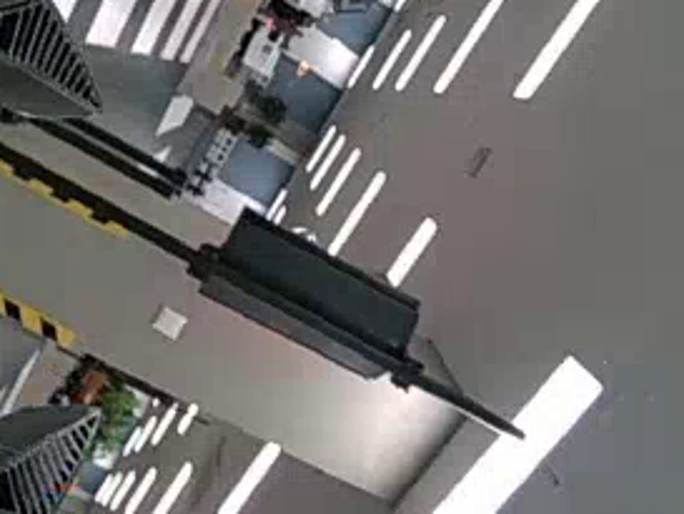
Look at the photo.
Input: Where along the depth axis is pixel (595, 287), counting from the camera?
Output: Roughly 2.48m.
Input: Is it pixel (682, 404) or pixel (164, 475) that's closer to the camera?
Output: It's pixel (682, 404).
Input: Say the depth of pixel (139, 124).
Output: Maybe 4.77m.
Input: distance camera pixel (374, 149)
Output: It's roughly 7.03m from the lens.
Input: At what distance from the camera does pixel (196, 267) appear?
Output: Approximately 1.62m.
